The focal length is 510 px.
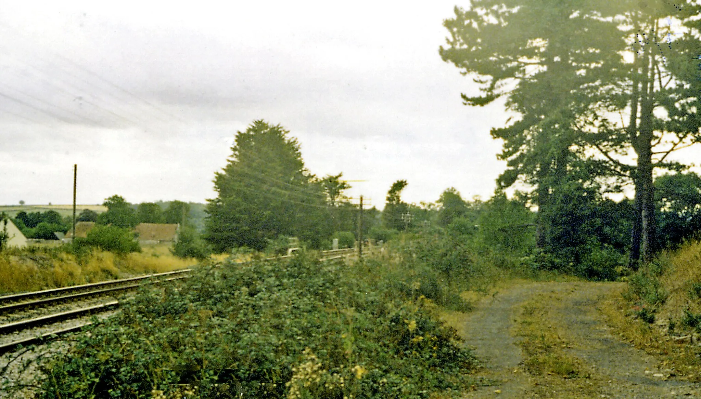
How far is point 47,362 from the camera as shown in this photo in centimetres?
652

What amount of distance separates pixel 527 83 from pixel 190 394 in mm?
22689

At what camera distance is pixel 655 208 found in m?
23.5

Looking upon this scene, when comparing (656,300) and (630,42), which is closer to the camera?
(656,300)

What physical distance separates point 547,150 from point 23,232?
66860 mm

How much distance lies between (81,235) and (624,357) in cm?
7325

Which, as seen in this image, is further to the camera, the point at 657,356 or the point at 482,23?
the point at 482,23

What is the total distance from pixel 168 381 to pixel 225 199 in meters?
37.4

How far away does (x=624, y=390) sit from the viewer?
7078 millimetres

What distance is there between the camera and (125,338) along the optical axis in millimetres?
7191

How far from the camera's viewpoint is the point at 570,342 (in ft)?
33.4

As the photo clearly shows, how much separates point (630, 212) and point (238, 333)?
61.5 feet

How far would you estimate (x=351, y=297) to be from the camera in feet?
35.0

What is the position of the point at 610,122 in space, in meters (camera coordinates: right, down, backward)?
(10.04, -2.96, -19.91)

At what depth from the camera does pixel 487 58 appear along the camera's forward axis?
25.0 metres

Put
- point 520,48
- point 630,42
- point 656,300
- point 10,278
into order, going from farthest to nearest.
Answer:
point 520,48, point 630,42, point 10,278, point 656,300

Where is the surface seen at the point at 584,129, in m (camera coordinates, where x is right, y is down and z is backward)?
(9.00, -2.69, -19.83)

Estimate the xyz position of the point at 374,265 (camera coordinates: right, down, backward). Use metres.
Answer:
(0.81, 2.18, -16.98)

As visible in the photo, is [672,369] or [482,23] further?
[482,23]

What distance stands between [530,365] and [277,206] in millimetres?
37242

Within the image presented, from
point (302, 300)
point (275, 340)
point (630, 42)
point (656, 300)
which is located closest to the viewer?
point (275, 340)

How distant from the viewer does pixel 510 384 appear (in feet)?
25.0

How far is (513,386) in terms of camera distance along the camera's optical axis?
7.47 m
